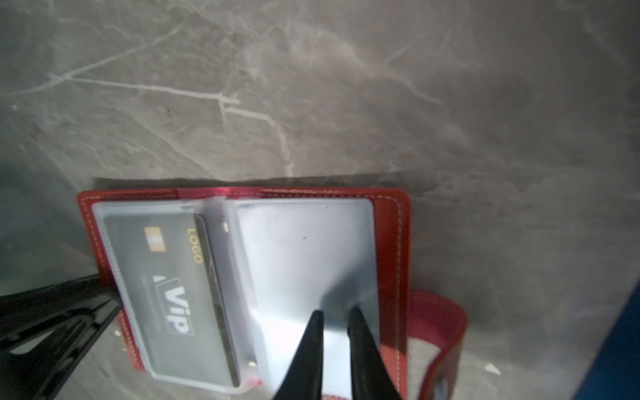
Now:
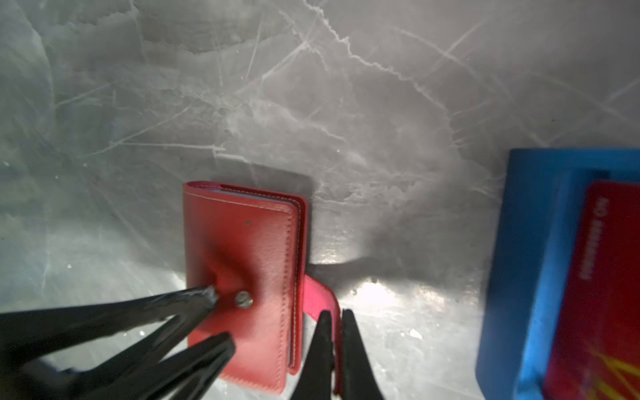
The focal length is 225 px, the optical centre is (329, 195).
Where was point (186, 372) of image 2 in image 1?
moved
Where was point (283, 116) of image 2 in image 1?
[342, 55]
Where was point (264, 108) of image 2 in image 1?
[311, 38]
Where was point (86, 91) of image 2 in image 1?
out of view
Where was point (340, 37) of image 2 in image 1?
out of view
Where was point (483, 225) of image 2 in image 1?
[631, 247]
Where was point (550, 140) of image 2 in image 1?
out of view
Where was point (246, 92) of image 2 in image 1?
[281, 8]
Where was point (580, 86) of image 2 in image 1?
out of view
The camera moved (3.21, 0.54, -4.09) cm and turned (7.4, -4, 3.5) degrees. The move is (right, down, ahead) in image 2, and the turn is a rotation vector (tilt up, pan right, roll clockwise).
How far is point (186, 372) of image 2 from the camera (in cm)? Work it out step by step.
Same point in image 1: it moved, so can't triangulate
Depth by eye ≈ 9.9 cm
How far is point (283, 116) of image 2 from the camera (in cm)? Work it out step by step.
Same point in image 1: (342, 55)
Lens distortion: small, but non-square pixels can throw off triangulation
Depth by eye ≈ 12.1 cm
